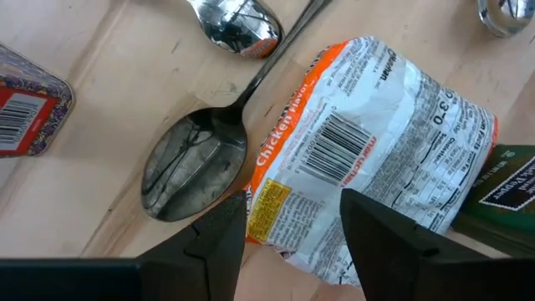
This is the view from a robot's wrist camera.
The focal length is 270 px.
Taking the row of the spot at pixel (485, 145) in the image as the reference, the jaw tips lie below it.
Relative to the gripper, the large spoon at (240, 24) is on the left.
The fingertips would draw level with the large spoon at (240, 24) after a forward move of 6 cm.
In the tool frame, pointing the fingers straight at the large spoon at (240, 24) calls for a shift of 3 cm to the left and 7 cm up.
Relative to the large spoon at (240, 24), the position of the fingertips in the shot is lower.
